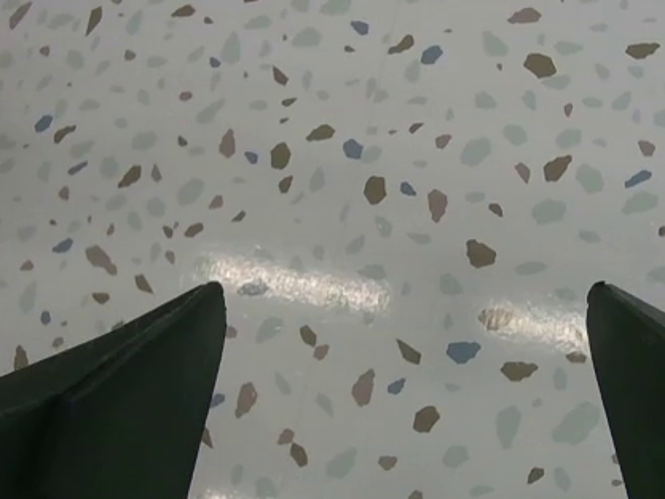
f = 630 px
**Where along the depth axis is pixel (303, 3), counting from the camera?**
roughly 44.7 centimetres

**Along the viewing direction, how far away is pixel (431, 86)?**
roughly 39.7 centimetres

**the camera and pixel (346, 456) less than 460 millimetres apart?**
yes

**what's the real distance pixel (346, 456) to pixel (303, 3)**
roughly 30.6 centimetres

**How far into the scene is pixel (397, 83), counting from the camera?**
roughly 40.5 centimetres

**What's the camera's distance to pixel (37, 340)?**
roughly 43.9 centimetres

